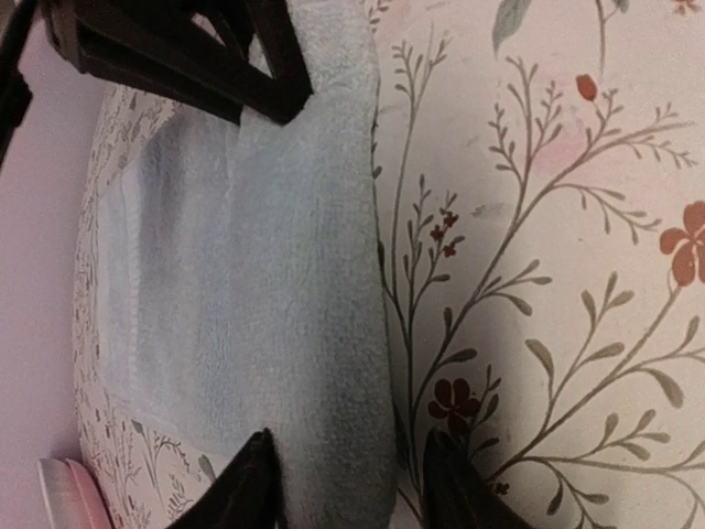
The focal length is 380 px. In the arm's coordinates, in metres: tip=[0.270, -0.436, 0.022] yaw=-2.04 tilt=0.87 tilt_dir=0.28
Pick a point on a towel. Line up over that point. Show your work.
Towel: pixel (231, 203)
Spot straight below the gripper: (350, 449)
Gap right in the picture ≈ -0.056 m
Gap up in the picture ≈ 0.079 m
Picture right, in the arm's axes = (cos(yaw), sin(yaw)) = (cos(-2.04), sin(-2.04)) = (-0.452, -0.892)
Picture up, in the arm's axes = (-sin(yaw), cos(yaw)) = (0.892, -0.452)
Move = gap right × picture right + gap up × picture up = -0.056 × (-0.452, -0.892) + 0.079 × (0.892, -0.452) = (0.096, 0.014) m
Target = tip + move = (0.270, -0.436) + (0.096, 0.014) = (0.366, -0.422) m
Length of the move = √(0.096² + 0.014²) = 0.097 m
Lined up already (within 0.02 m)? 0.097 ≥ 0.02, so no
